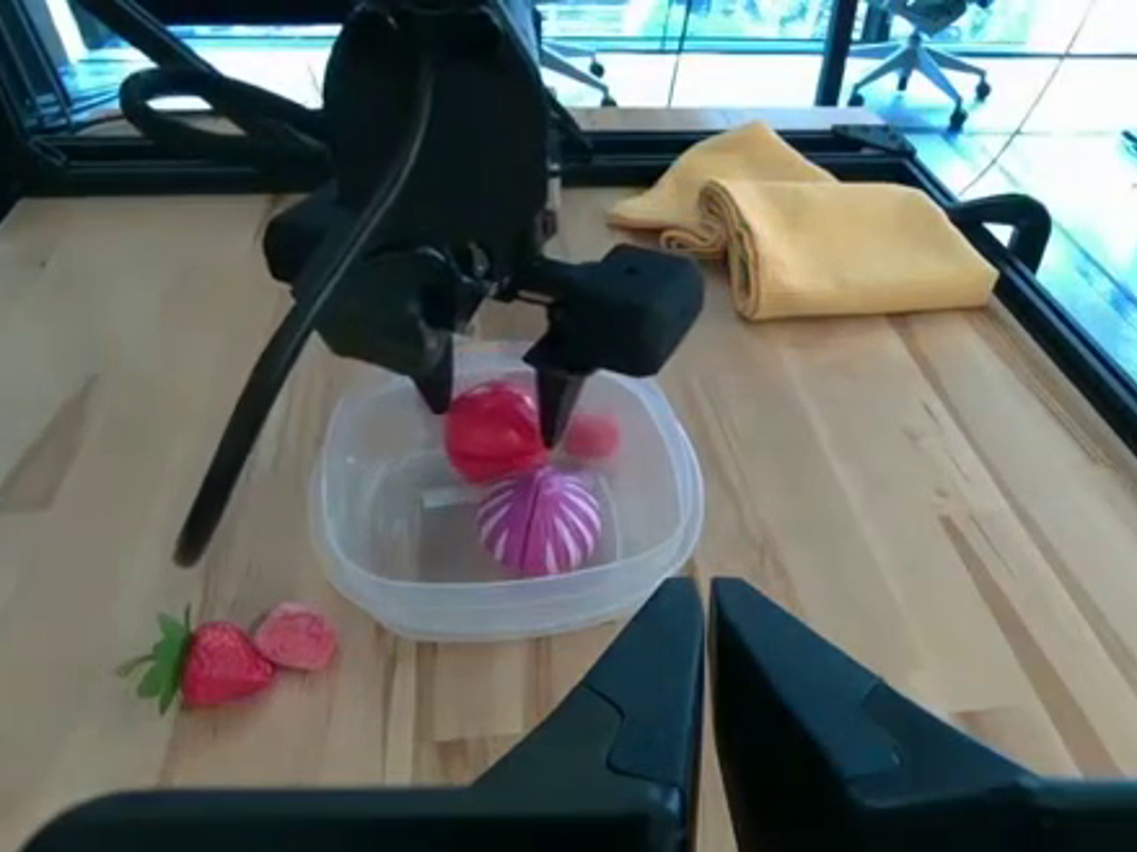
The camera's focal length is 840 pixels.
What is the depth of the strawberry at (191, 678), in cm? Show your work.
Physical size ≈ 4.4 cm
Endpoints: (164, 713), (232, 628)
Apparent size = √((232 − 164)² + (713 − 628)²) = 109 px
Depth = focal length × physical size / apparent size = 840 × 4.4 / 109 = 33.9 cm
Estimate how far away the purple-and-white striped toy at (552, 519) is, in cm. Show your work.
Physical size ≈ 5.7 cm
Endpoints: (482, 543), (597, 505)
Apparent size = √((597 − 482)² + (543 − 505)²) = 121 px
Depth = focal length × physical size / apparent size = 840 × 5.7 / 121 = 39.6 cm
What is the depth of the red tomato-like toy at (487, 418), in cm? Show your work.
Physical size ≈ 4.3 cm
Endpoints: (478, 387), (504, 474)
Apparent size = √((504 − 478)² + (474 − 387)²) = 91 px
Depth = focal length × physical size / apparent size = 840 × 4.3 / 91 = 39.7 cm
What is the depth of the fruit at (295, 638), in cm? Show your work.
Physical size ≈ 3.2 cm
Endpoints: (270, 613), (323, 666)
Apparent size = √((323 − 270)² + (666 − 613)²) = 75 px
Depth = focal length × physical size / apparent size = 840 × 3.2 / 75 = 35.8 cm
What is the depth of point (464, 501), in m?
0.434
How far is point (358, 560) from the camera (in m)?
0.400
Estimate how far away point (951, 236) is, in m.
0.618
